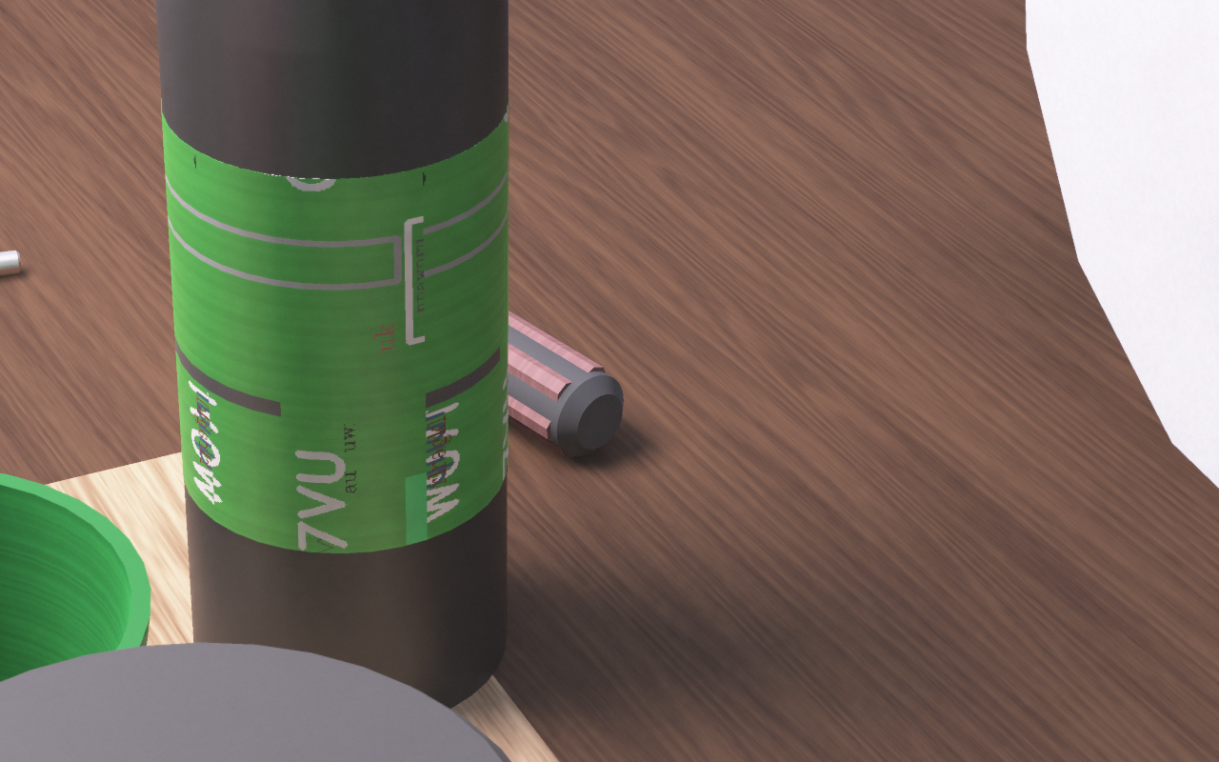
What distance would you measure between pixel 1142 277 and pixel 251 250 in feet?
0.758

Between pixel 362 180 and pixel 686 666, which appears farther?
pixel 686 666

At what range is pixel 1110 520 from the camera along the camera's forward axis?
0.662 metres

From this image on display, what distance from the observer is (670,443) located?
0.684 m

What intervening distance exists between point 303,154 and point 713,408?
0.183 metres

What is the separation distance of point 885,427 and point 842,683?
0.304 feet

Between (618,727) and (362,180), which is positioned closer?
(362,180)

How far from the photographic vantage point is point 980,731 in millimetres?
601

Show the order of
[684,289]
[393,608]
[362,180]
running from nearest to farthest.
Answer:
[362,180], [393,608], [684,289]

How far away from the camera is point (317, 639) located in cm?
58.5

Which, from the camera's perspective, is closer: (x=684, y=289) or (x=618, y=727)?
(x=618, y=727)

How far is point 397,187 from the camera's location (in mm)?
540

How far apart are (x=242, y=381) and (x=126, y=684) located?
200 mm

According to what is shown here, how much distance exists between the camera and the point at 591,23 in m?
0.861

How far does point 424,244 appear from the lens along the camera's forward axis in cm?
54.8

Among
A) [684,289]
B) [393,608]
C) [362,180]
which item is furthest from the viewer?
[684,289]

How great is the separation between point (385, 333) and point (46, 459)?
146 millimetres

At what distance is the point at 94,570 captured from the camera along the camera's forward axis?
0.508m

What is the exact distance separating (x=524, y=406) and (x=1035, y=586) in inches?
4.45

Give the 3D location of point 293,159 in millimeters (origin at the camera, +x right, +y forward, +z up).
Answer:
(-52, 535, 37)

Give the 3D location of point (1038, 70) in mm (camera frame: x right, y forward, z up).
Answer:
(48, 360, 34)

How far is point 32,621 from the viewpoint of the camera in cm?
52.2

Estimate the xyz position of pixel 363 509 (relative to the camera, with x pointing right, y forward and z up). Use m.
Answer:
(-0.043, 0.571, -0.023)
